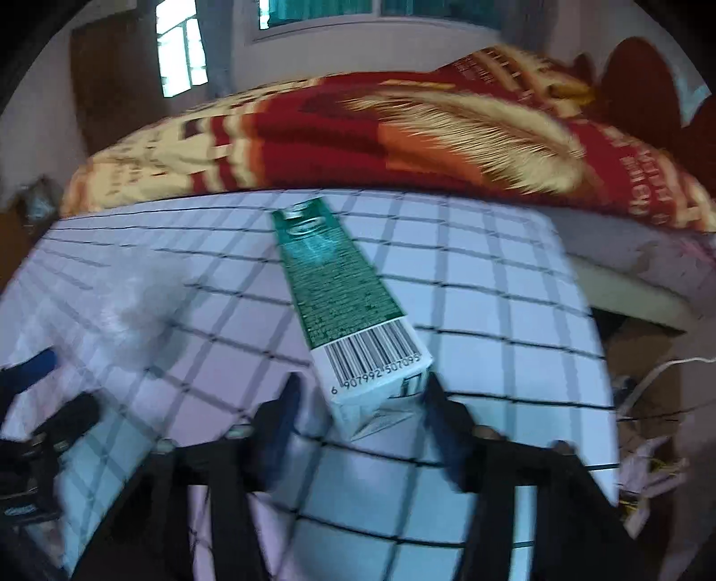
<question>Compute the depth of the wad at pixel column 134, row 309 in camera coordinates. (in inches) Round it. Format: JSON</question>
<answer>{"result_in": 5}</answer>
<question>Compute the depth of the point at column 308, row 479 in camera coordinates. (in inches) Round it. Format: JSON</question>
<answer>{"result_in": 4}</answer>
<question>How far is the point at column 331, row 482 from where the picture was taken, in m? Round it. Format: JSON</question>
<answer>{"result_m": 0.11}</answer>
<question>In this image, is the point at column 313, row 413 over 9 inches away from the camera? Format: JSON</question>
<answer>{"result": false}</answer>
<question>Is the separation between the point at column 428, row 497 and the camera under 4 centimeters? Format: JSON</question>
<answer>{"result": false}</answer>
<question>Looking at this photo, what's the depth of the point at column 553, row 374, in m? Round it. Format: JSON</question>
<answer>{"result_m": 0.13}</answer>
